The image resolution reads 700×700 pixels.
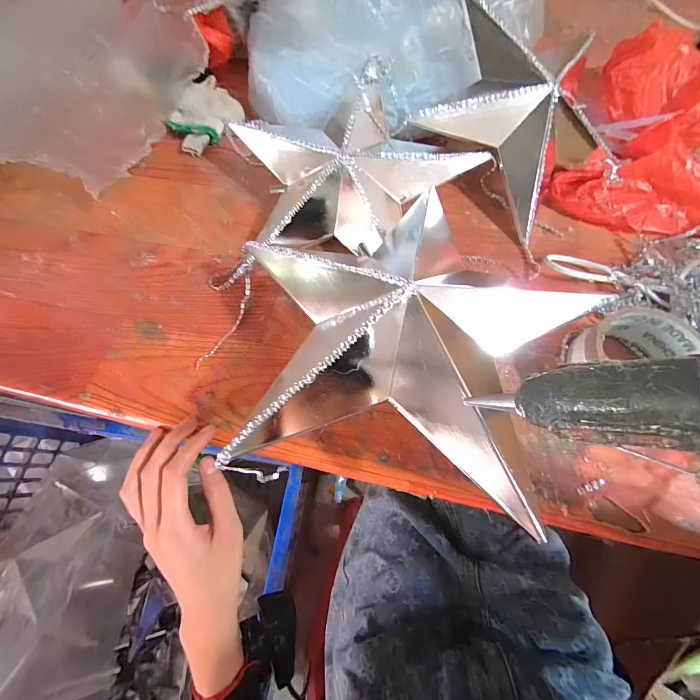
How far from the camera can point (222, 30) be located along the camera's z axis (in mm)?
422

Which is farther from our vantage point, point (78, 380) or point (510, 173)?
point (510, 173)

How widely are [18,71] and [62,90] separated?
0.07 metres

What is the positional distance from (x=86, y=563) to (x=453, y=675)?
0.61 metres

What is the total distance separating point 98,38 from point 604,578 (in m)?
1.14

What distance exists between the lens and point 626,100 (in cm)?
39.3

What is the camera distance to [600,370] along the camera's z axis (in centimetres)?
11.6

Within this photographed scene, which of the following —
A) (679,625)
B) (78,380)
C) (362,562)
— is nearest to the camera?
(78,380)

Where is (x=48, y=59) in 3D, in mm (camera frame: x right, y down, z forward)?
(-350, -337, 383)

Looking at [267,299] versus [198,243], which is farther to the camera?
[198,243]

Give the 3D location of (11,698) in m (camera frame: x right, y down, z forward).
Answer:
(-0.485, 0.500, 0.473)

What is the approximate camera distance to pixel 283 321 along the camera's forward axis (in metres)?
0.30

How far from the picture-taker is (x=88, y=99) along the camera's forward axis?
358 millimetres

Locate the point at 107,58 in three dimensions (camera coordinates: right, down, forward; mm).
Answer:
(-296, -355, 402)

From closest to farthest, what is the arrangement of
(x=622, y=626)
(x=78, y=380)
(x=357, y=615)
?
(x=78, y=380) → (x=357, y=615) → (x=622, y=626)

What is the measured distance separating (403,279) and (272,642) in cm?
31.7

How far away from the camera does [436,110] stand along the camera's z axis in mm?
306

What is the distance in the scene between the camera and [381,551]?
402 mm

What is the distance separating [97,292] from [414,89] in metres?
0.39

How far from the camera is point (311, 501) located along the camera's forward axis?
0.88m

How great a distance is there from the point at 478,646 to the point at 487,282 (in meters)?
0.33

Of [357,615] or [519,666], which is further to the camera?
[357,615]

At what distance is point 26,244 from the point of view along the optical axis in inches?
13.64
